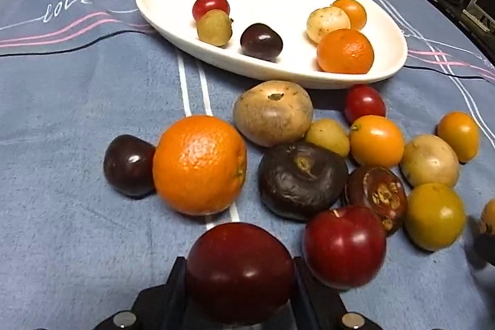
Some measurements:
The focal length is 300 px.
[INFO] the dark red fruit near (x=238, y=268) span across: 3.8 cm
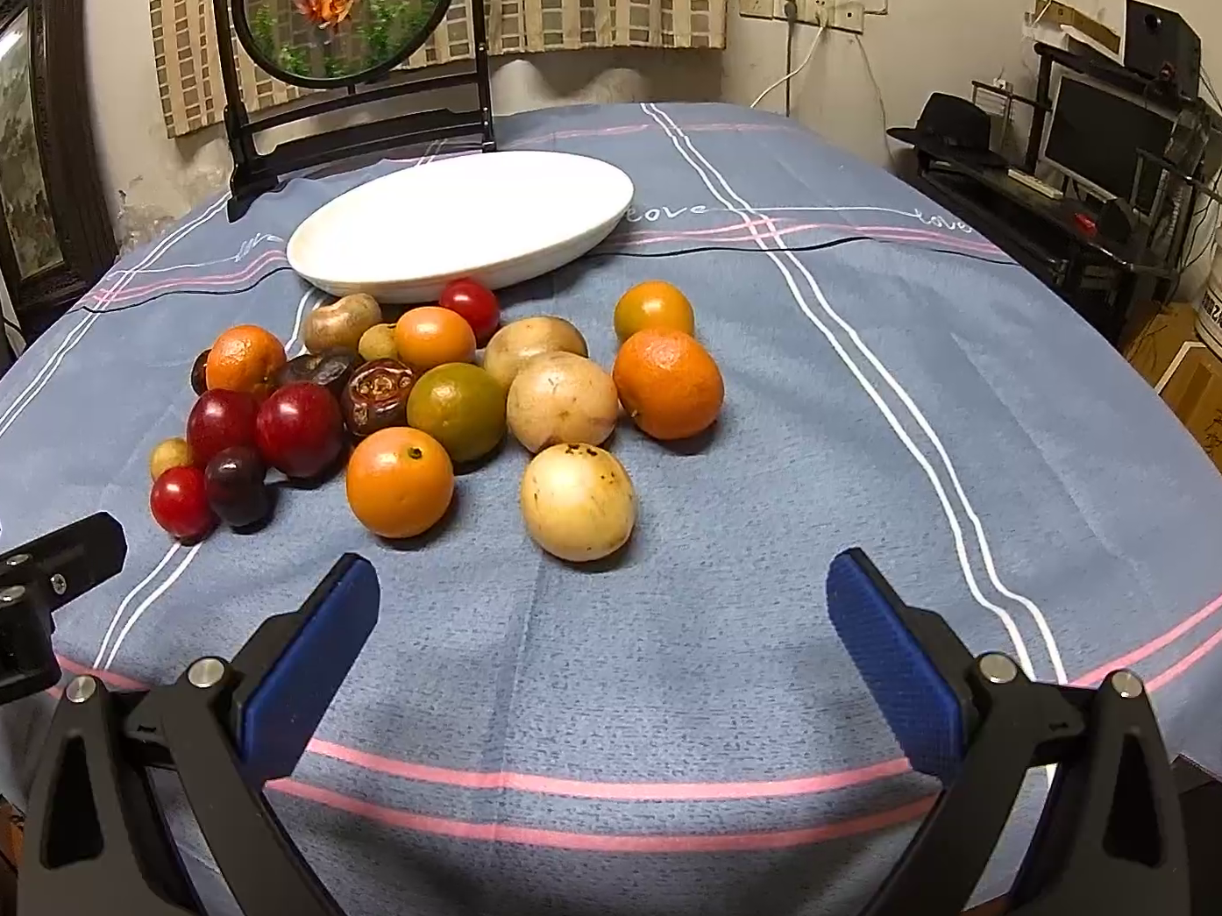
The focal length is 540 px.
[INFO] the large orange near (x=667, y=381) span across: 3.7 cm
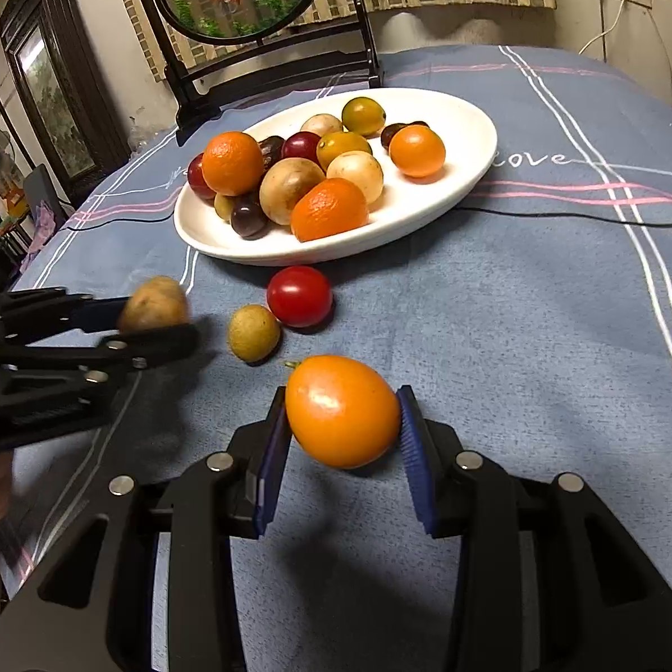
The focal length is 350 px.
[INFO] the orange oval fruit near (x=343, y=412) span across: 3.5 cm
